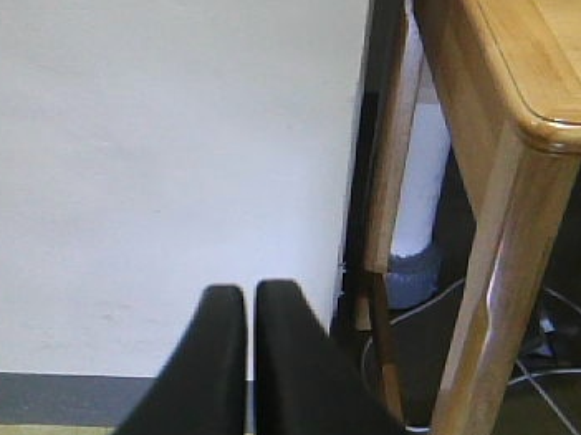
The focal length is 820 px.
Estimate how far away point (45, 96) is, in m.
0.833
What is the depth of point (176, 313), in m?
1.020
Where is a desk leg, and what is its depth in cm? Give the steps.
Pixel: (528, 186)
Opposite edges: (464, 297), (529, 317)
Span in the image = sqrt((529 - 464)^2 + (317 - 297)^2) = 68 px
True span ≈ 4.8 cm
Distance = focal length * true span / span in the image = 820 * 4.8 / 68 = 57.9 cm
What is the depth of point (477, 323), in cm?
62.7
